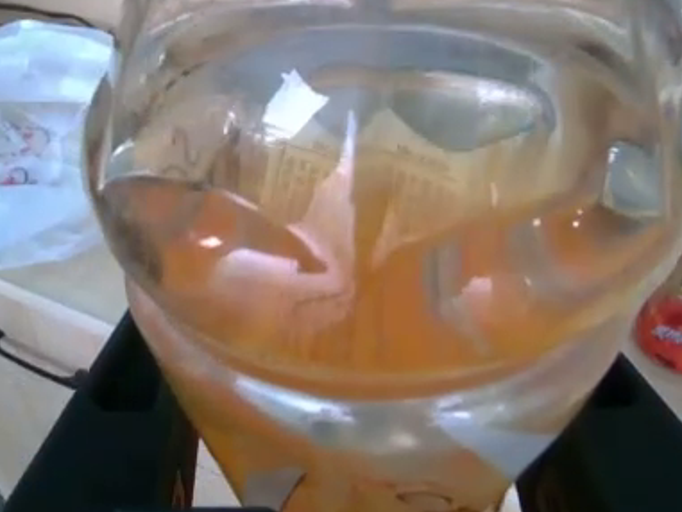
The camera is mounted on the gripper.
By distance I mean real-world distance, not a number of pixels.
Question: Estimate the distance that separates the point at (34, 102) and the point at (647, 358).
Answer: 59.5 centimetres

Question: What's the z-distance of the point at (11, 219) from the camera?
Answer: 38.0 centimetres

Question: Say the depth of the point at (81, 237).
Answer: 41.8 centimetres

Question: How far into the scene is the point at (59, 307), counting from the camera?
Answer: 40.2 centimetres

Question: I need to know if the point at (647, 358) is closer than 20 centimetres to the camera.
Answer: nope

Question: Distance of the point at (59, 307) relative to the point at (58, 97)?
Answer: 28.3 centimetres

